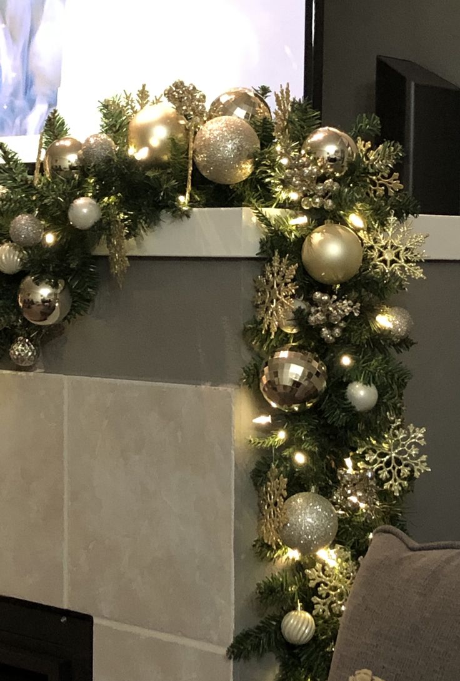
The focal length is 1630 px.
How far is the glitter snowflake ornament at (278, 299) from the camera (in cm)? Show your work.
Endpoints: (277, 252), (264, 334)
True size ~ 13.7 cm
Apparent size = sqrt((277 - 264)**2 + (334 - 252)**2) = 83 px
Distance = focal length * true size / apparent size = 1630 * 13.7 / 83 = 269.0 cm
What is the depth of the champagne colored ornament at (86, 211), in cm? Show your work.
Endpoints: (67, 213), (101, 213)
True size ~ 5.8 cm
Apparent size = 101 - 67 = 34 px
Distance = focal length * true size / apparent size = 1630 * 5.8 / 34 = 278.1 cm
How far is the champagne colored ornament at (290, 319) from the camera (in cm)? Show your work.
Endpoints: (301, 299), (286, 333)
True size ~ 6.2 cm
Apparent size = sqrt((301 - 286)**2 + (333 - 299)**2) = 37 px
Distance = focal length * true size / apparent size = 1630 * 6.2 / 37 = 273.1 cm
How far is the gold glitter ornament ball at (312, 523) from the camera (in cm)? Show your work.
Endpoints: (308, 492), (308, 555)
True size ~ 10.4 cm
Apparent size = 555 - 492 = 63 px
Distance = focal length * true size / apparent size = 1630 * 10.4 / 63 = 269.1 cm
